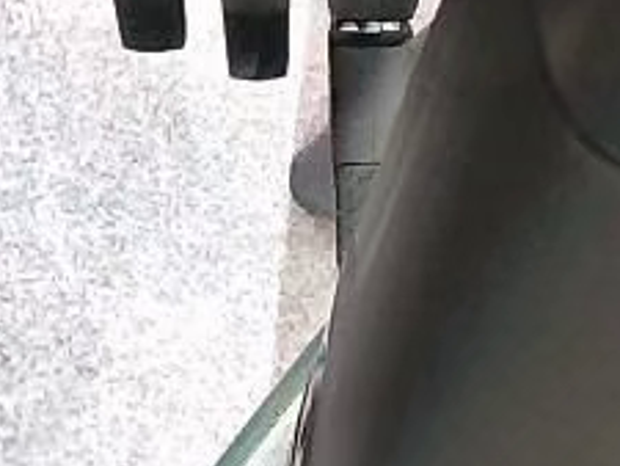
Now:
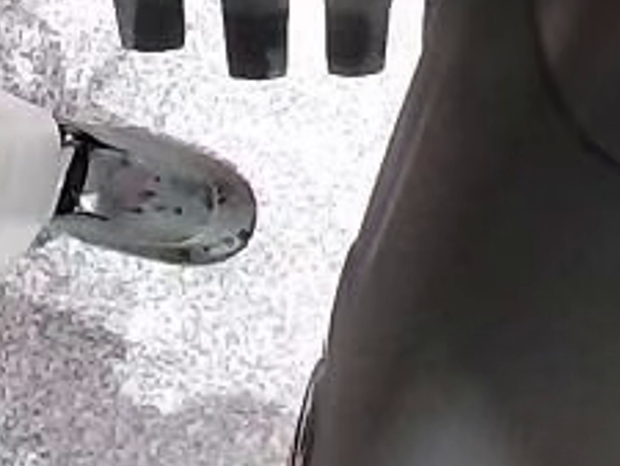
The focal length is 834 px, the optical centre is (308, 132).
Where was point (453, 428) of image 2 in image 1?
on the gripper
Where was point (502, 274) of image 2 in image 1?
on the gripper
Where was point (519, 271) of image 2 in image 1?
on the gripper
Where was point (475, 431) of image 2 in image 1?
on the gripper
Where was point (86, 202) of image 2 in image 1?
out of view
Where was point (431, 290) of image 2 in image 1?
on the gripper
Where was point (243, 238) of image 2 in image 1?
out of view
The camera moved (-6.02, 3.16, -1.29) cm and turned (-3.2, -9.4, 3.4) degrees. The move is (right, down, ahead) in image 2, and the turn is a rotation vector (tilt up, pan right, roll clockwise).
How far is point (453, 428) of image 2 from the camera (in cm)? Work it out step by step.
In image 1: it moves with the camera, so can't triangulate
Depth ≈ 7.0 cm
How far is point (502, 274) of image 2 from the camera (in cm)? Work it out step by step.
In image 1: it moves with the camera, so can't triangulate
Depth ≈ 6.1 cm
